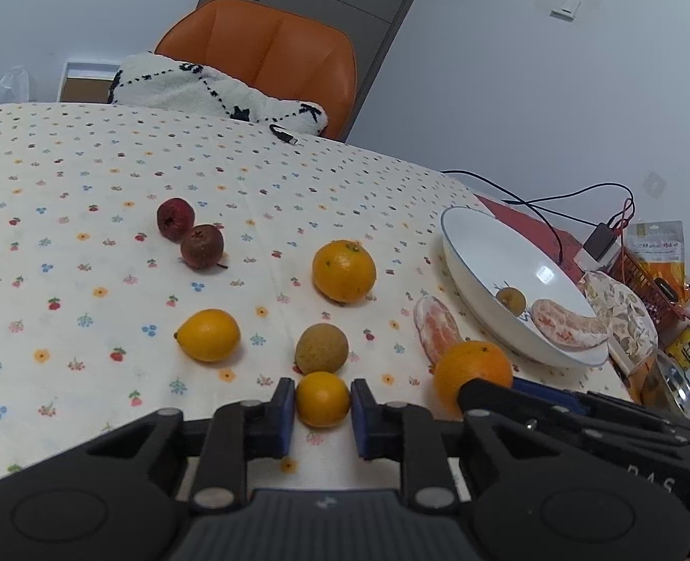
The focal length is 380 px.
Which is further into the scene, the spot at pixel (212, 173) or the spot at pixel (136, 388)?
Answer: the spot at pixel (212, 173)
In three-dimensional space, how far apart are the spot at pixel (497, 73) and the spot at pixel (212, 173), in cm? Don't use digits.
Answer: one hundred nineteen centimetres
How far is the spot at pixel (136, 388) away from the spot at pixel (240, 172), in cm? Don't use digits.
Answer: twenty-three centimetres
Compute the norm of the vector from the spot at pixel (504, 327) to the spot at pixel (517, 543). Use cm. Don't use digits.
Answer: twenty-four centimetres
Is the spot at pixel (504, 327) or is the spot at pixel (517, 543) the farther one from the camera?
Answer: the spot at pixel (504, 327)
